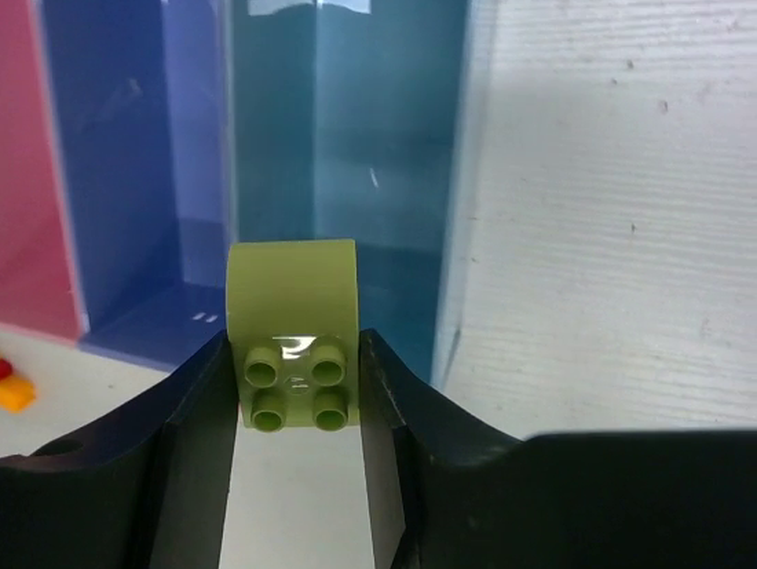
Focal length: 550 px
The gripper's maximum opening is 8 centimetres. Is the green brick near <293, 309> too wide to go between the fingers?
No.
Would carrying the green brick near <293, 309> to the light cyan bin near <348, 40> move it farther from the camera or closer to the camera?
farther
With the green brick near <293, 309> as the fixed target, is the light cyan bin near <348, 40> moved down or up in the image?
down
